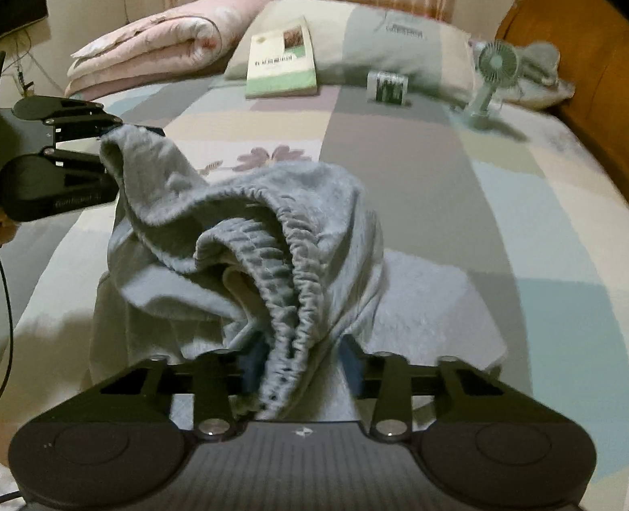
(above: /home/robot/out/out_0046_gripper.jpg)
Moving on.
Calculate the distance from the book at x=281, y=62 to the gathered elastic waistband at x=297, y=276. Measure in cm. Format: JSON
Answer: {"result_cm": 67.3}
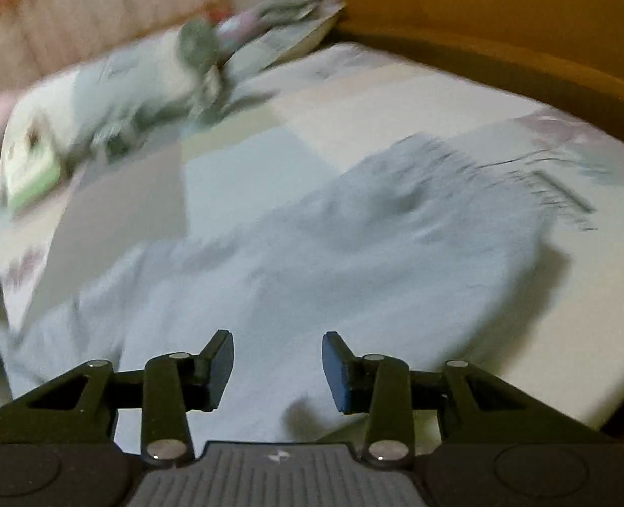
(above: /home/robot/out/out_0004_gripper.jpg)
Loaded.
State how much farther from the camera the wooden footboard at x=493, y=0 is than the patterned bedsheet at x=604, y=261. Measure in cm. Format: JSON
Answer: {"result_cm": 20.1}
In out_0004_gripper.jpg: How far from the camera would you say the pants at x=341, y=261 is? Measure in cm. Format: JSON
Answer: {"result_cm": 27.5}
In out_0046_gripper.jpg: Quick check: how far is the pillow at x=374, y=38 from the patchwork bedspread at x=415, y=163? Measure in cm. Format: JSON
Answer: {"result_cm": 41.8}
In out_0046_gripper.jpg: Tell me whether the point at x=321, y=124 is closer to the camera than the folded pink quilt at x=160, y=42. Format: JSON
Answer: {"result": true}
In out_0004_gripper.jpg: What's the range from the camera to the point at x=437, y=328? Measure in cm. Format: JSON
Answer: {"result_cm": 18.2}
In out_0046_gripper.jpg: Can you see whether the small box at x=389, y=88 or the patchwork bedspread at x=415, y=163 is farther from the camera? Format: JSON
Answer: {"result": "small box"}
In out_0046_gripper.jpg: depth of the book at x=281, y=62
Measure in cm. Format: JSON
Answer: {"result_cm": 60.2}
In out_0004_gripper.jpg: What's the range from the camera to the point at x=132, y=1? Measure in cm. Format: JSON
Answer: {"result_cm": 174.0}
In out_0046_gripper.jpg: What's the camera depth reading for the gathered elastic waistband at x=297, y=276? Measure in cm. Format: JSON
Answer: {"result_cm": 11.7}
